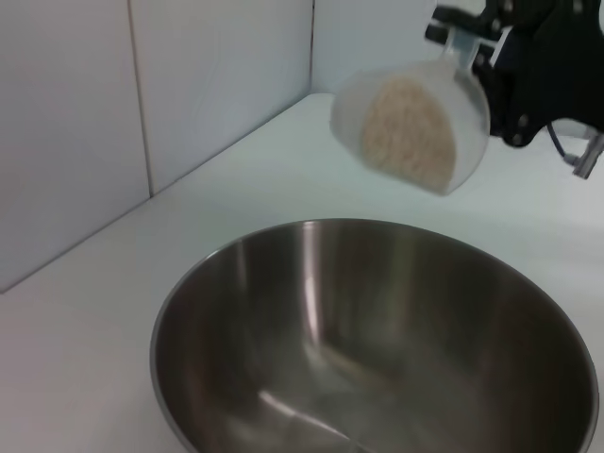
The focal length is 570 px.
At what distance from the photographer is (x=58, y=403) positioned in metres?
0.372

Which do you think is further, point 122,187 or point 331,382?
point 122,187

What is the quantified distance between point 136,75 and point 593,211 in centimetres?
47.6

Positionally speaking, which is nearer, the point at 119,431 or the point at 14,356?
the point at 119,431

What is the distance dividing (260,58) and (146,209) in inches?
10.75

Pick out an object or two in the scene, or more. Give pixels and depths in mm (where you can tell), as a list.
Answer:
- rice [408, 128]
- bowl [377, 330]: 411 mm

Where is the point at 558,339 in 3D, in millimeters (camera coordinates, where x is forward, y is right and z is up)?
(312, 141, -59)

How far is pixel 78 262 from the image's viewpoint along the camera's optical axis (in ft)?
1.642

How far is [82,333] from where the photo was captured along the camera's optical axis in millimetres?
427

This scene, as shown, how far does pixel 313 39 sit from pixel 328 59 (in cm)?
3.8

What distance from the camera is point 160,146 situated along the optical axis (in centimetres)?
59.4

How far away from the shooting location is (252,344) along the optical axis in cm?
38.1

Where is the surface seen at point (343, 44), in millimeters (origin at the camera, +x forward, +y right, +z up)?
(851, 70, 272)

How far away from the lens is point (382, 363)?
1.310 feet

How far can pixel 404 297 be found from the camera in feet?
1.328

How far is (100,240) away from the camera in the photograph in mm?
532

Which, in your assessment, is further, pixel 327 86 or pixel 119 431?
pixel 327 86

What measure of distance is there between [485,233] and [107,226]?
364 mm
